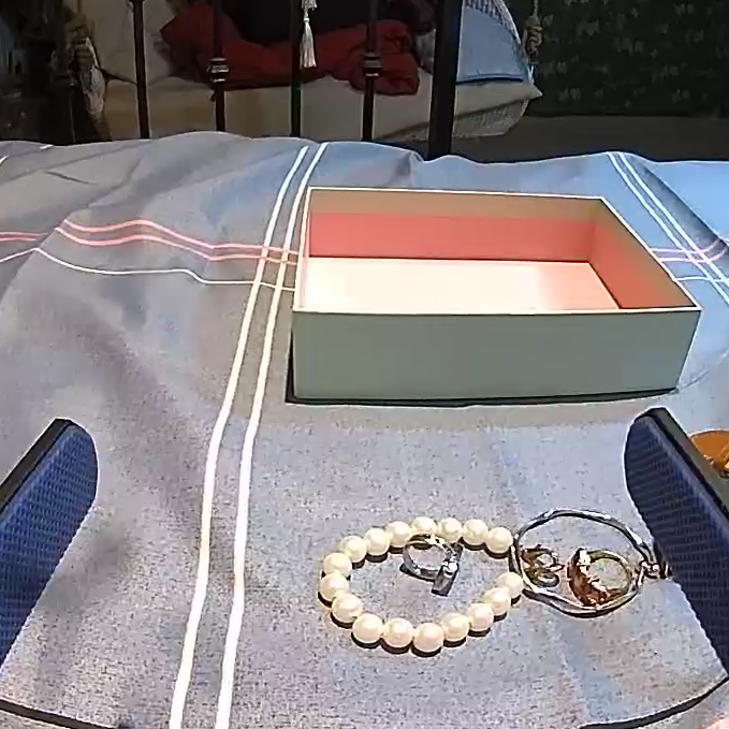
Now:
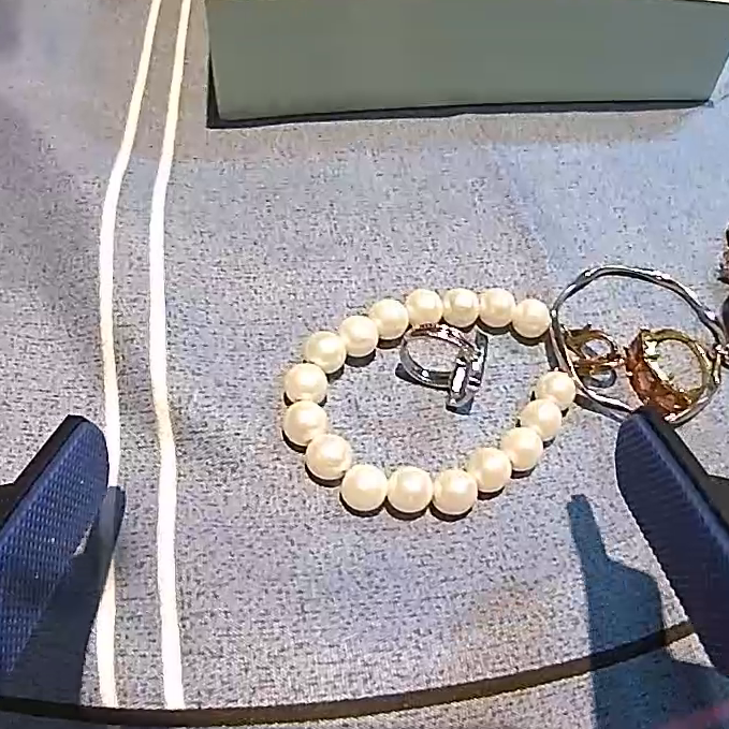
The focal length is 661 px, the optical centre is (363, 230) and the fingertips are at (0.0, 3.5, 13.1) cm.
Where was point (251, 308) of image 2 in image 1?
[306, 520]
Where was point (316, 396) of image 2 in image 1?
[343, 573]
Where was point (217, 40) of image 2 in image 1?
[298, 340]
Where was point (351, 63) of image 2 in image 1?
[396, 366]
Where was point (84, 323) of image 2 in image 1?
[189, 514]
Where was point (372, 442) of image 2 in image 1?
[378, 607]
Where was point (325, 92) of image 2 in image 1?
[373, 386]
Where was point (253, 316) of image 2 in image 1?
[307, 525]
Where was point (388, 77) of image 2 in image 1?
[421, 378]
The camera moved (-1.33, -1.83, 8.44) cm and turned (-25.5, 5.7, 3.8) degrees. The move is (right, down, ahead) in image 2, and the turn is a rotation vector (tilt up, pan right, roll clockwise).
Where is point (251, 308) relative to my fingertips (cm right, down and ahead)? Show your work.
In image 1: (306, 520)
Lens distortion: too large to triangulate
Estimated depth ≈ 16.4 cm
Right of the camera = (x - centre x) · depth / focal length = (251 - 363) · 16.4 / 661 = -2.8 cm
Down from the camera = (y - centre y) · depth / focal length = (308 - 230) · 16.4 / 661 = 1.9 cm
From the fingertips = (right, down, depth) - fingertips = (-2.8, 1.9, 16.4) - (0.0, 3.5, 13.1) = (-2.8, -1.6, 3.3) cm
Between the fingers? no
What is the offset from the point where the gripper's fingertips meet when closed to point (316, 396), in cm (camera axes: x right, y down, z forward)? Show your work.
In image 1: (343, 573)
Lens distortion: too large to triangulate
Estimated depth ≈ 14.4 cm
Right of the camera = (x - centre x) · depth / focal length = (316 - 363) · 14.4 / 661 = -1.0 cm
Down from the camera = (y - centre y) · depth / focal length = (396 - 230) · 14.4 / 661 = 3.6 cm
From the fingertips = (right, down, depth) - fingertips = (-1.0, 3.6, 14.4) - (0.0, 3.5, 13.1) = (-1.0, 0.1, 1.3) cm
Between the fingers? maybe
